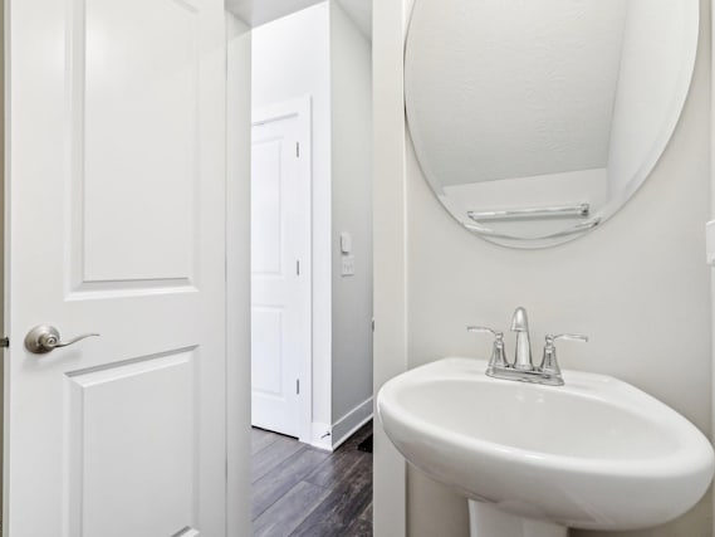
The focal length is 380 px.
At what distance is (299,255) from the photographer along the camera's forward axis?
7.69ft

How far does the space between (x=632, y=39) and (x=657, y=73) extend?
0.31 feet

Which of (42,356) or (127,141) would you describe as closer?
(42,356)

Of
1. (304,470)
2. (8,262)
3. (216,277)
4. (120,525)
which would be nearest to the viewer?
(8,262)

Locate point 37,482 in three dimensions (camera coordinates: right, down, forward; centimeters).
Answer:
(-69, 46, 80)

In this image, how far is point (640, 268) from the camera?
83cm

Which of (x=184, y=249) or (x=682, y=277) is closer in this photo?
(x=682, y=277)

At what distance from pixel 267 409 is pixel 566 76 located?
7.68 ft

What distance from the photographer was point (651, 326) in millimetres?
825

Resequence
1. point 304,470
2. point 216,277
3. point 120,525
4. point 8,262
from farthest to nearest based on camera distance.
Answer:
point 304,470 → point 216,277 → point 120,525 → point 8,262

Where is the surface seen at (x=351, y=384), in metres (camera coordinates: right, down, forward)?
(-0.04, 0.76, 2.52)

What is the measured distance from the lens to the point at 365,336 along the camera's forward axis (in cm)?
272

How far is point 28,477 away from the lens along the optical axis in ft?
2.58

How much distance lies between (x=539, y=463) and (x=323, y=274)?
1.84 m

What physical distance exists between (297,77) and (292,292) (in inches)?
52.6

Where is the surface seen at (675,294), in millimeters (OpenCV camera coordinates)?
(650, 54, 808)

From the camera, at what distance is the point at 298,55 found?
2.37m

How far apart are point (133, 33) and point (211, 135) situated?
1.05 ft

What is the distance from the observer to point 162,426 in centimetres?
106

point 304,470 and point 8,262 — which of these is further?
point 304,470

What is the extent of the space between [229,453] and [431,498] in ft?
2.32

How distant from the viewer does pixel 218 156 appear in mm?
1239

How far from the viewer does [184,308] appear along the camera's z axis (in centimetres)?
113
